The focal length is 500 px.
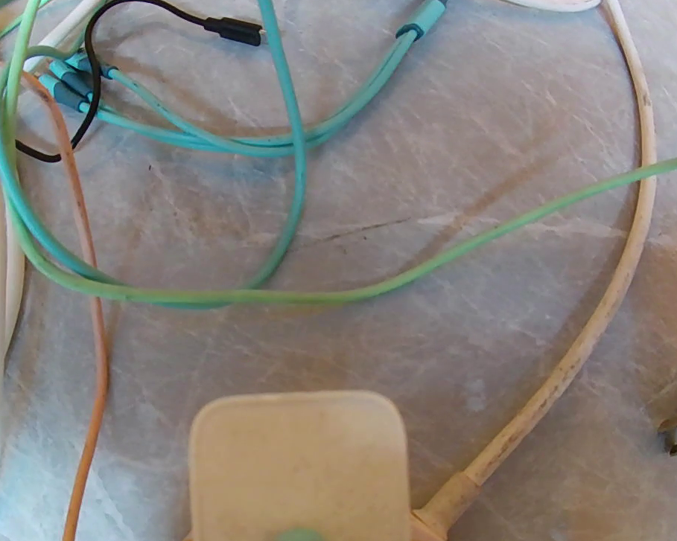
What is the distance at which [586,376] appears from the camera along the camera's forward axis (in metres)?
0.156

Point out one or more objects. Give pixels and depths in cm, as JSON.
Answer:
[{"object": "cream plug", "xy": [296, 461], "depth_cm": 6.5}]

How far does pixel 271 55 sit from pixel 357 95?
0.040 metres

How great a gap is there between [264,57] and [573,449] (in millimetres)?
181

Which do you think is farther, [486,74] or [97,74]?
[486,74]

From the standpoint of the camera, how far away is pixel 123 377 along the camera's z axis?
148 mm

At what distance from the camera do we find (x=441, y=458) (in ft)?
0.485

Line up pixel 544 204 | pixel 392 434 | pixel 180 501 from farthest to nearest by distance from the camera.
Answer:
pixel 544 204 → pixel 180 501 → pixel 392 434

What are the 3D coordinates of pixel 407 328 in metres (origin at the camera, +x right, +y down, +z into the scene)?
(0.022, 0.018, 0.157)

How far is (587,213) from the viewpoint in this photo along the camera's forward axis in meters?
0.170

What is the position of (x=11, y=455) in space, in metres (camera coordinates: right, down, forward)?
(-0.115, 0.064, 0.139)

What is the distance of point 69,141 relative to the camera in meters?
0.163

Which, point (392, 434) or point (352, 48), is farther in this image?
point (352, 48)

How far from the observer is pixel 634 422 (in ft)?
0.502

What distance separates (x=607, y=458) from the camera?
15.0 centimetres

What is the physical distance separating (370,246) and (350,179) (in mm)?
24

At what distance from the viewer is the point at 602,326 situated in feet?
0.526
